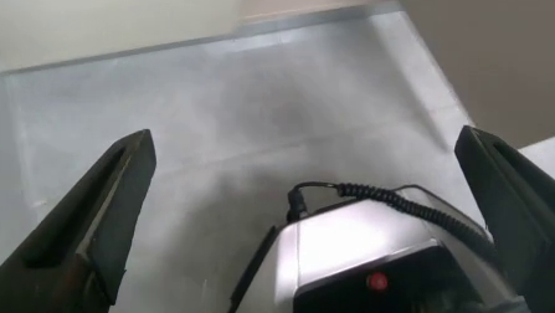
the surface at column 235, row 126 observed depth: 86.4 cm.
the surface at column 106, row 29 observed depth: 62.3 cm.
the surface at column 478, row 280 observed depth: 60.3 cm.
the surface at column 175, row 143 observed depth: 82.8 cm.
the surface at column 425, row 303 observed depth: 58.6 cm.
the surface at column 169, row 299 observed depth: 75.9 cm.
